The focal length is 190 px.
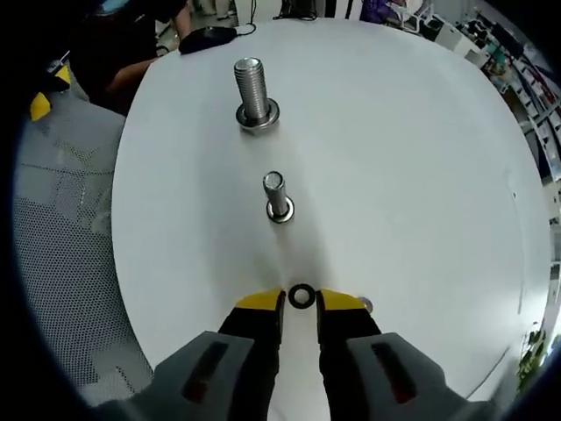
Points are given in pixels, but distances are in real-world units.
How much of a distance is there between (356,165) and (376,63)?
198mm

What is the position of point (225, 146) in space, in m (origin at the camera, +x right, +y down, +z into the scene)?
(-0.058, -0.059, 0.154)

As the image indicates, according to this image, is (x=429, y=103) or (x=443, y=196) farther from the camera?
(x=429, y=103)

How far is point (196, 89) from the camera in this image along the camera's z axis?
0.176m

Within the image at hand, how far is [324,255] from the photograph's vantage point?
0.133m

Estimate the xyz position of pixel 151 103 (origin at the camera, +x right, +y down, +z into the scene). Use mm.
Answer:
(-202, -157, 178)

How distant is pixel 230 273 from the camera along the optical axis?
130 millimetres

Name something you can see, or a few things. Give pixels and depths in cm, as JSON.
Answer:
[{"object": "white desk", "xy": [421, 158], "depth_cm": 15.1}, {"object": "thicker threaded bolt", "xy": [253, 93], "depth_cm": 11.0}, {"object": "small dark washer", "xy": [301, 296], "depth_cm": 12.6}, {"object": "slim threaded stud", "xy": [277, 195], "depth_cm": 8.7}]

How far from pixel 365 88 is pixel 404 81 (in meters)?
0.088

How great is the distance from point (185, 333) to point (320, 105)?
252mm

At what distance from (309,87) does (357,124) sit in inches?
2.72

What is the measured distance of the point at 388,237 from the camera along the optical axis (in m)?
0.134

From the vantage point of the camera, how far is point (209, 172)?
0.487 ft

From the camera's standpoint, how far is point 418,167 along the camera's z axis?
0.148 metres

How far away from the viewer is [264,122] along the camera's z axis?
0.136 m

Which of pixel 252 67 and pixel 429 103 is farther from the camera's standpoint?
pixel 429 103

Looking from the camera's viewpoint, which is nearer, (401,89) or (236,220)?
(236,220)

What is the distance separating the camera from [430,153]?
0.152 metres
